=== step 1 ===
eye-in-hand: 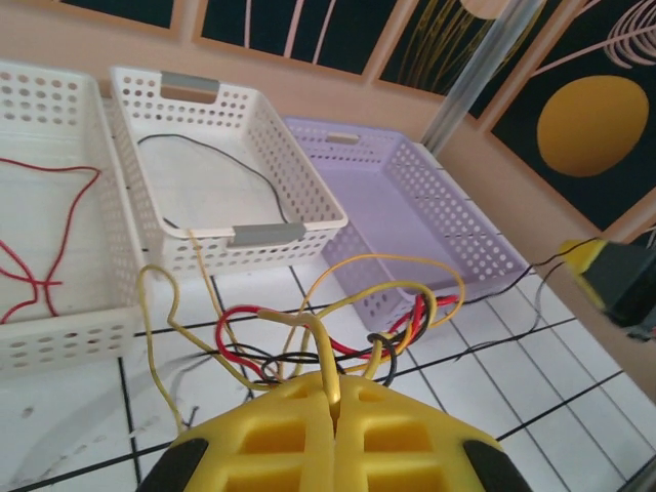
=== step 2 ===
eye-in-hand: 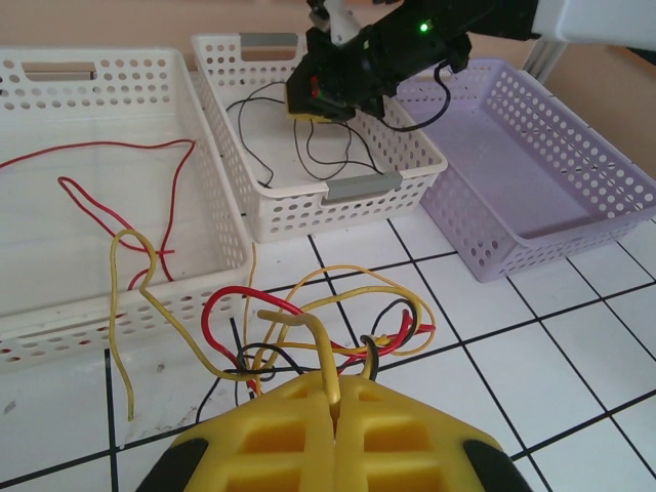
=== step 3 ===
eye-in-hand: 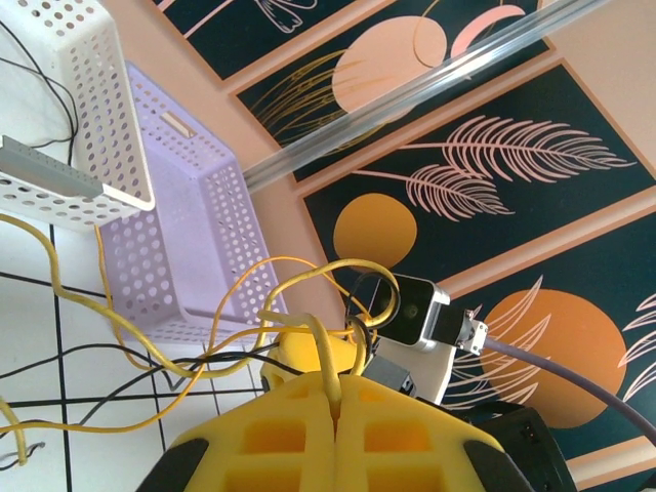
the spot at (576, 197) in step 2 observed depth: 22.0 inches
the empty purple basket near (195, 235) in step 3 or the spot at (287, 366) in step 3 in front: the spot at (287, 366) in step 3
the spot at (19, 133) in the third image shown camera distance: 15.0 inches
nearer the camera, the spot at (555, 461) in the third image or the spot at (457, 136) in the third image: the spot at (555, 461) in the third image
